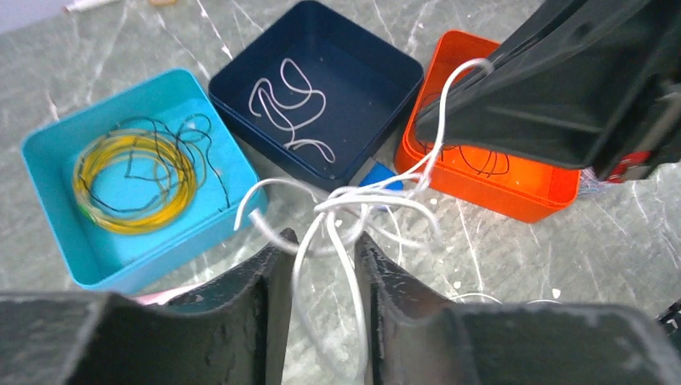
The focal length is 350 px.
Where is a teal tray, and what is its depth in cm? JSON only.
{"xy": [107, 256], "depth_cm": 35.7}
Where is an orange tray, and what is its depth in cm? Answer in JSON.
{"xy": [481, 166], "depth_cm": 41.2}
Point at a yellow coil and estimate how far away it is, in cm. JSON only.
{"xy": [124, 143], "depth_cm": 39.2}
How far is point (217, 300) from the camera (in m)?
0.07
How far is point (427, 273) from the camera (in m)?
0.37
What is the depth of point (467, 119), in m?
0.17
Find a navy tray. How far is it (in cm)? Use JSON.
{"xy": [367, 76], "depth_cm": 45.3}
